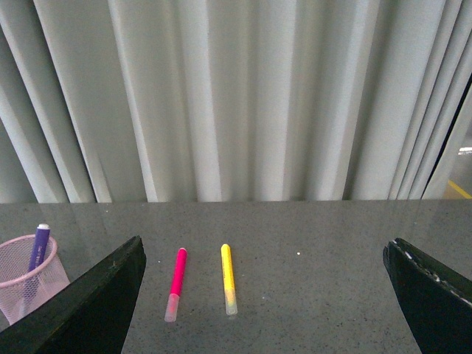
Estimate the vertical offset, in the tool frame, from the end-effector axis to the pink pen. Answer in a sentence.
Nudge it 0.284 meters down.
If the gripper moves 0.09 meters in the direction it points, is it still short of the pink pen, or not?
Yep.
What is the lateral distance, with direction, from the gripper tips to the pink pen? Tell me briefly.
For the pink pen: 0.098 meters to the left.
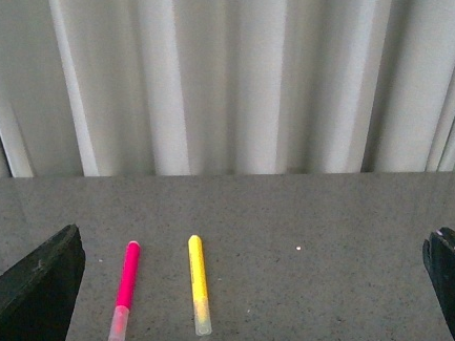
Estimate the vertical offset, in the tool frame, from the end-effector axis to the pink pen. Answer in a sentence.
Nudge it 0.285 meters down.
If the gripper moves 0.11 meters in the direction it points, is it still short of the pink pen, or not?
Yep.
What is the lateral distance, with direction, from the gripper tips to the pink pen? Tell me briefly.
For the pink pen: 0.102 meters to the left.
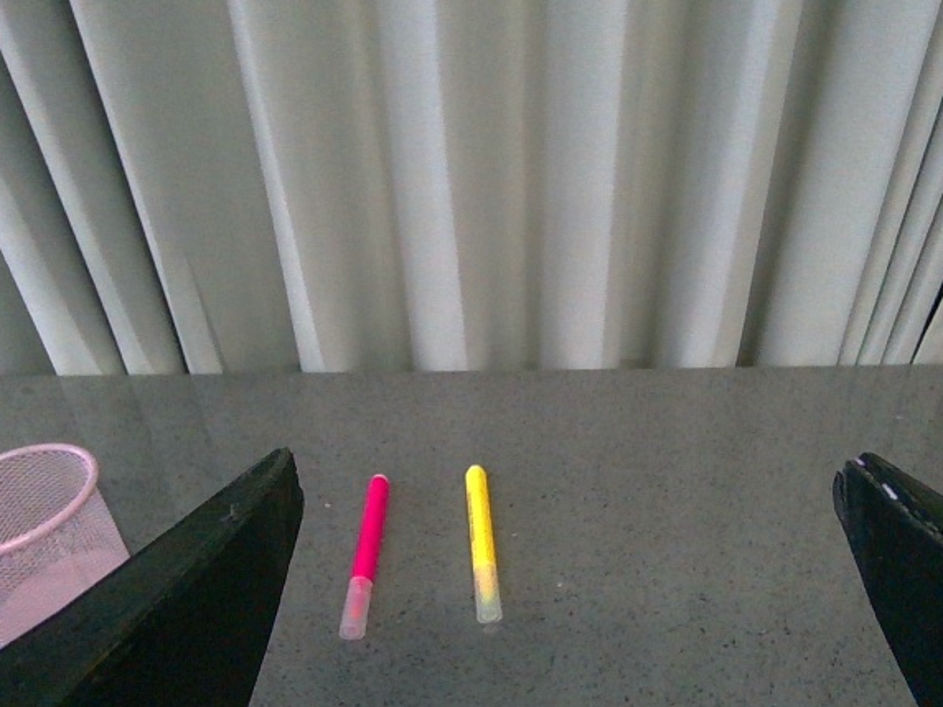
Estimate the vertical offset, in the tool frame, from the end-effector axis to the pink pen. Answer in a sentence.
Nudge it 0.288 meters down.
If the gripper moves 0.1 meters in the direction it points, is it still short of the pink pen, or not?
Yep.
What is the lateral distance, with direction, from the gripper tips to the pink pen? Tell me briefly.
For the pink pen: 0.102 meters to the left.
